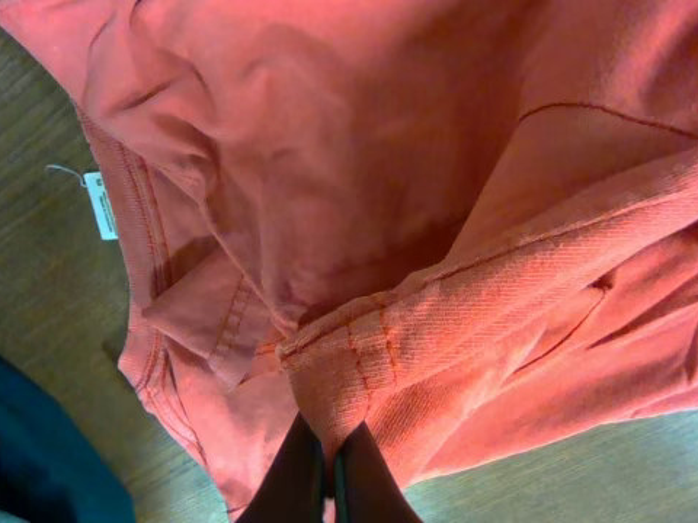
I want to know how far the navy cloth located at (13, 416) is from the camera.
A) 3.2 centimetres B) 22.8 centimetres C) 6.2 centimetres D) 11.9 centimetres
B)
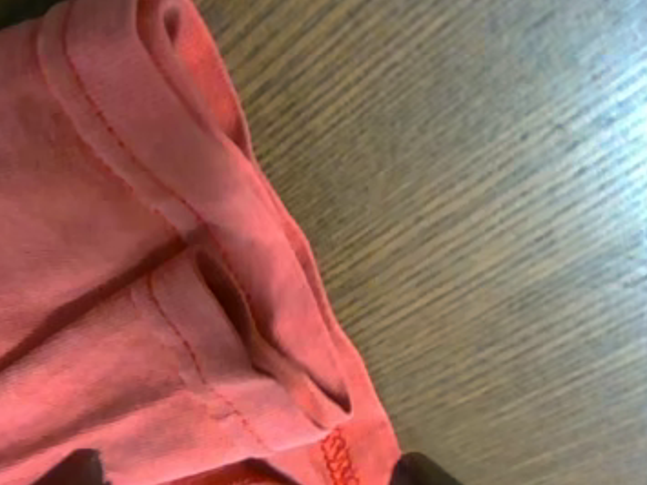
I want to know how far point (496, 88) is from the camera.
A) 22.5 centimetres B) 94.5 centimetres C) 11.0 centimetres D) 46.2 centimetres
C)
